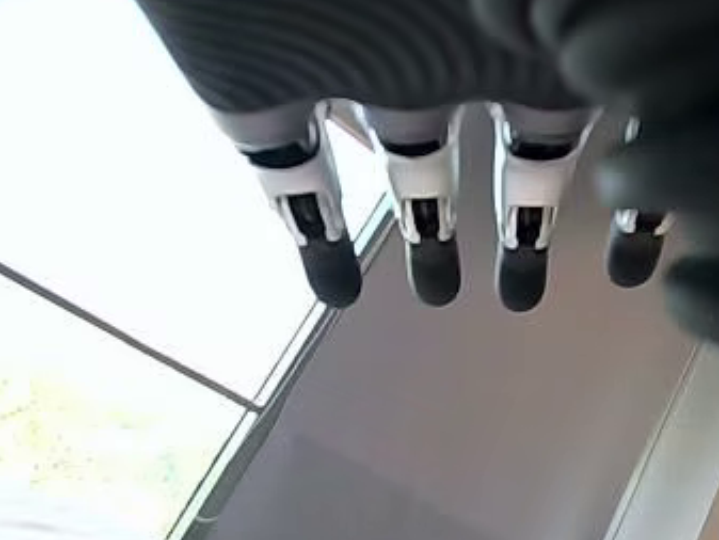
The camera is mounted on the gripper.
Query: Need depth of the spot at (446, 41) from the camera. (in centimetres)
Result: 8.4 cm
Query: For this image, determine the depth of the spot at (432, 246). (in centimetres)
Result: 18.4 cm
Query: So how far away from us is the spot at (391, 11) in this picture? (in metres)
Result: 0.082 m
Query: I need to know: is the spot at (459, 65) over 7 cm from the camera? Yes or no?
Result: Yes
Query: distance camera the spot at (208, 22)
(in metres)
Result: 0.089 m
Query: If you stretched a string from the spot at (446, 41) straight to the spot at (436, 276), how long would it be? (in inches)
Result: 4.6 in
